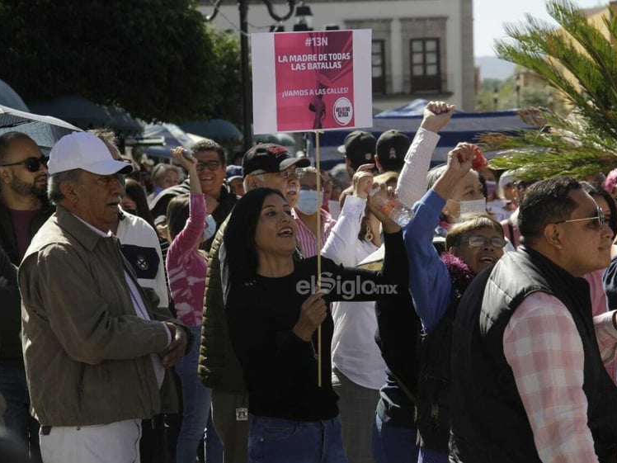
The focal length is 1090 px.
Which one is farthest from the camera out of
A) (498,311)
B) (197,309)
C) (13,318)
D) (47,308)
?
(197,309)

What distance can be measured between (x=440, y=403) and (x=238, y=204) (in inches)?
52.7

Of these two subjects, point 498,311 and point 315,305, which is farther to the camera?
point 315,305

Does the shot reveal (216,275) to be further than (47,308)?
Yes

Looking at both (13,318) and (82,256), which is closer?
(82,256)

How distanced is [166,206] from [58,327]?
4.08 meters

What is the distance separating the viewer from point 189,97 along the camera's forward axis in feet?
72.5

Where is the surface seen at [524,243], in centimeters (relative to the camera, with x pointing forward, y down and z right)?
(374, 4, 74)

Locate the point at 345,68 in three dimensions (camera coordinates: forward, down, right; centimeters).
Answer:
(530, -79, 18)

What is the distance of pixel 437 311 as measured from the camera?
14.3 ft

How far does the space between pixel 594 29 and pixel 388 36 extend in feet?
186

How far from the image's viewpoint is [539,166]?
7249 mm

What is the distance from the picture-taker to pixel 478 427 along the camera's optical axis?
3614mm

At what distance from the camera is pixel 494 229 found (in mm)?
4747

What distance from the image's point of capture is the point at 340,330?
5913 millimetres

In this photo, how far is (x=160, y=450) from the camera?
464 centimetres

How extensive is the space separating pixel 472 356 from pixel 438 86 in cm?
6000

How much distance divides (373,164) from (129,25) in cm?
1372

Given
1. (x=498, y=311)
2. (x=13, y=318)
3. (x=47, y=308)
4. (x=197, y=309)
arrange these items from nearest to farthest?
(x=498, y=311) < (x=47, y=308) < (x=13, y=318) < (x=197, y=309)

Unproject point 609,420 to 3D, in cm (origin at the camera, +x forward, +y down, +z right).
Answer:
(360, 62, 99)

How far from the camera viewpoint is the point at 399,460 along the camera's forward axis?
4.81 m

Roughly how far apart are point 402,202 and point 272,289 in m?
0.75

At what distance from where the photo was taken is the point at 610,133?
7.24 metres
